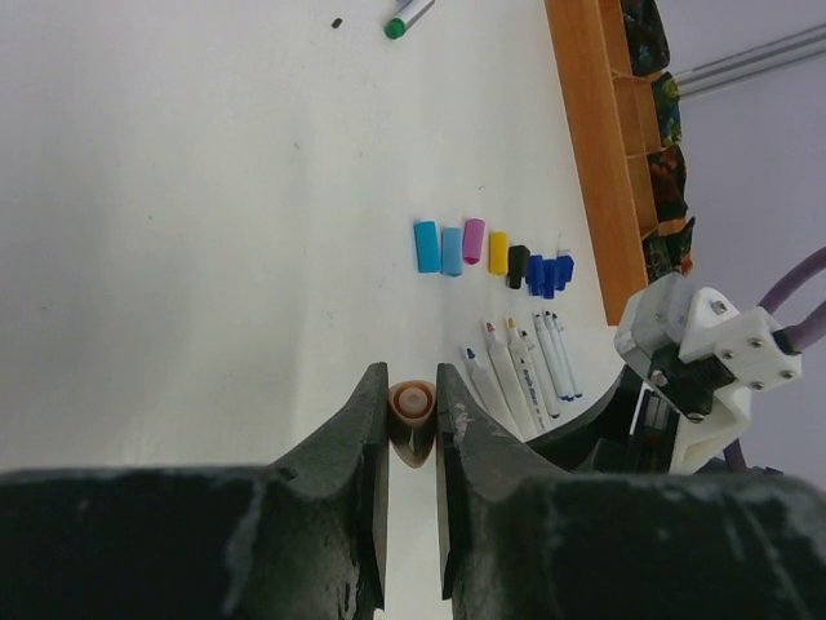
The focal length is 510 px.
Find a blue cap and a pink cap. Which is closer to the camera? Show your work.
Blue cap: pixel (534, 264), depth ≈ 40.8 cm
Pink cap: pixel (474, 226), depth ≈ 34.4 cm
Comparison: 34.4 < 40.8
Answer: pink cap
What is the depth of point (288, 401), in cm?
22.3
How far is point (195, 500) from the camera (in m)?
0.033
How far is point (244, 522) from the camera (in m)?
0.032
